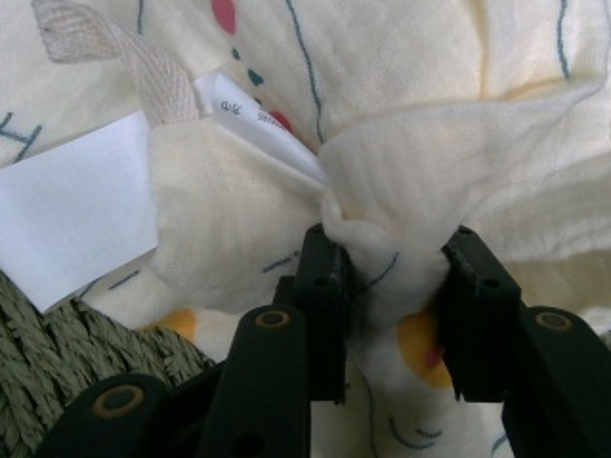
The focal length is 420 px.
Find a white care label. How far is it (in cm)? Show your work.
Location: (54, 224)
Edges: (41, 153), (96, 279)
Apparent size = √((96 - 41)² + (279 - 153)²) = 137 px
Physical size ≈ 3.2 cm
Distance = focal length · physical size / apparent size = 420 · 3.2 / 137 = 9.8 cm
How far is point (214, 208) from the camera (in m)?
0.096
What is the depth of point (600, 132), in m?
0.095
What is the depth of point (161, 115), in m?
0.095
